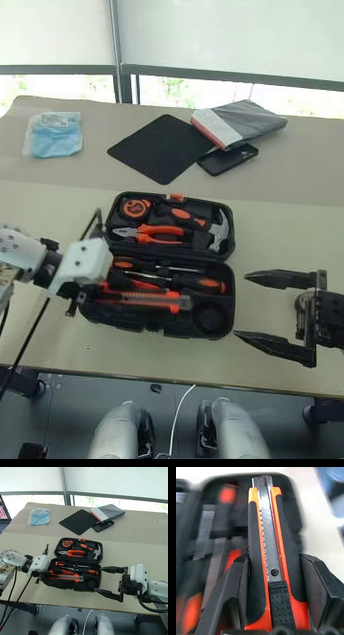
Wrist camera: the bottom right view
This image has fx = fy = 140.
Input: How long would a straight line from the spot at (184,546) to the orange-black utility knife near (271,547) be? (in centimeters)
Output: Approx. 11.8 cm
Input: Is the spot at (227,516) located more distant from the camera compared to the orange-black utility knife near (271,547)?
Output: Yes
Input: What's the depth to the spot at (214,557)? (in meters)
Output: Approx. 0.158 m
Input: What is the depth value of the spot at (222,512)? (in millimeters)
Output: Approx. 185 mm
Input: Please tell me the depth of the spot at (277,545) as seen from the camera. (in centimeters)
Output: Approx. 9.6 cm
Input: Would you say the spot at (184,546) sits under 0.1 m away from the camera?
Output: No
